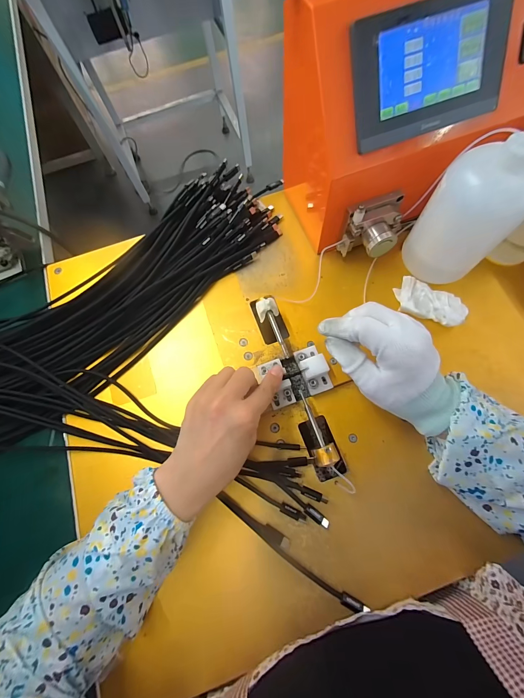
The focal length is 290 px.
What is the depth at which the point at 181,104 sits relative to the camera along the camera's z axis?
129.2 cm

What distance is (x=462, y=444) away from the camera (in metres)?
0.233

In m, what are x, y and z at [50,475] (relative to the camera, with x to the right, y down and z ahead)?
(-0.220, 0.132, 0.303)

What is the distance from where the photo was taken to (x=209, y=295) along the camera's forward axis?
1.185 feet

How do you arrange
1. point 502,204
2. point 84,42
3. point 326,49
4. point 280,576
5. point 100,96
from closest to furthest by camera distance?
point 326,49 < point 502,204 < point 280,576 < point 84,42 < point 100,96

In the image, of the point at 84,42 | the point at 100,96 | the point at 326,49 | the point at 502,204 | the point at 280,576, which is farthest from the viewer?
the point at 100,96

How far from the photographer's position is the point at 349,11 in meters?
0.211

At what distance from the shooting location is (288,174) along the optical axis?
395 millimetres

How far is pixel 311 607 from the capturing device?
28.6cm

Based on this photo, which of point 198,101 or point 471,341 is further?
point 198,101

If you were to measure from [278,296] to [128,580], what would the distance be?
11.94 inches

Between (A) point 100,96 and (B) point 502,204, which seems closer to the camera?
(B) point 502,204

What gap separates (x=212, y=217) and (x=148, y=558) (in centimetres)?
35.6

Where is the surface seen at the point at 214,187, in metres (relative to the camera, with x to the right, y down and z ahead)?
(-0.062, -0.211, 0.379)

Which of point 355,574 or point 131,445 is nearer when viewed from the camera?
point 355,574

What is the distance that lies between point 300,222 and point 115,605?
0.434 metres

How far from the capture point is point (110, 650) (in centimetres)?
23.3

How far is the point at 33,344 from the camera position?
0.329 metres

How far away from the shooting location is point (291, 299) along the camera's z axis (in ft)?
1.170

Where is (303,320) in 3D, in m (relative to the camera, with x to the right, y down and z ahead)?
(0.049, -0.034, 0.347)

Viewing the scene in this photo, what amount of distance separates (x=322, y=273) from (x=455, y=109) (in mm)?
186

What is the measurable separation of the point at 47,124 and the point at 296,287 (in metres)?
1.488

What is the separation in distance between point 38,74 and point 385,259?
1497 millimetres
